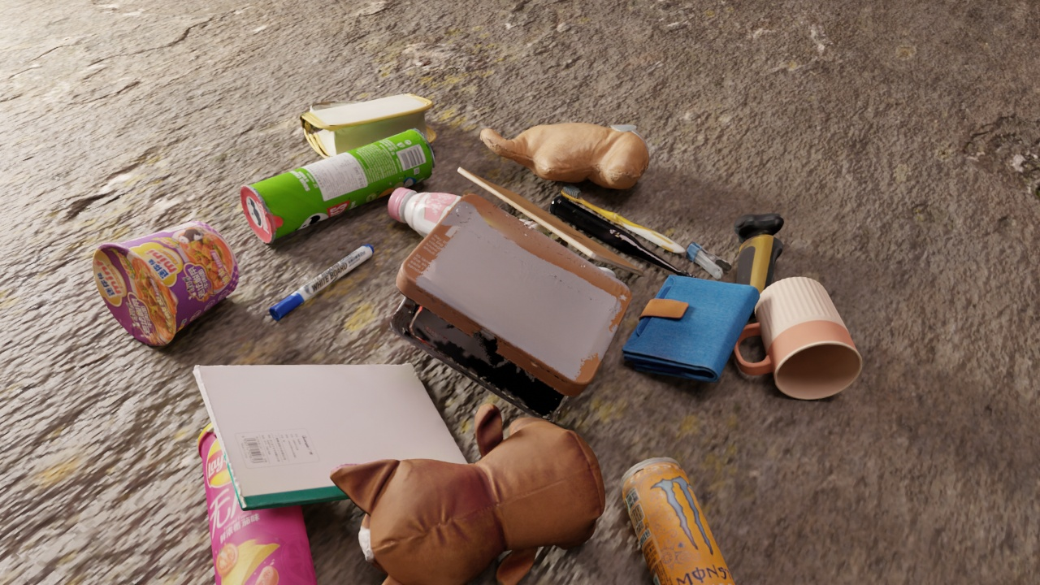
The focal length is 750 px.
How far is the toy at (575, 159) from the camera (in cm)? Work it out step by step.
Edges: (479, 137), (648, 160)
Actual size: about 23.0 cm
Apparent size = sqrt((648 - 479)^2 + (160 - 137)^2) = 171 px
Depth = focal length * actual size / apparent size = 750 * 23.0 / 171 = 100.9 cm
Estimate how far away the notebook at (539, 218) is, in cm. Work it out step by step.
Edges: (458, 167), (637, 274)
Actual size: about 24.5 cm
Apparent size = sqrt((637 - 458)^2 + (274 - 167)^2) = 209 px
Depth = focal length * actual size / apparent size = 750 * 24.5 / 209 = 87.9 cm
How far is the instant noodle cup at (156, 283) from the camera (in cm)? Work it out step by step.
Edges: (113, 317), (219, 232)
Actual size: about 13.5 cm
Apparent size = sqrt((219 - 113)^2 + (317 - 232)^2) = 136 px
Depth = focal length * actual size / apparent size = 750 * 13.5 / 136 = 74.4 cm
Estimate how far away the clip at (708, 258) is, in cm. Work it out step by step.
Edges: (686, 248), (726, 272)
Actual size: about 5.7 cm
Apparent size = sqrt((726 - 686)^2 + (272 - 248)^2) = 47 px
Depth = focal length * actual size / apparent size = 750 * 5.7 / 47 = 91.0 cm
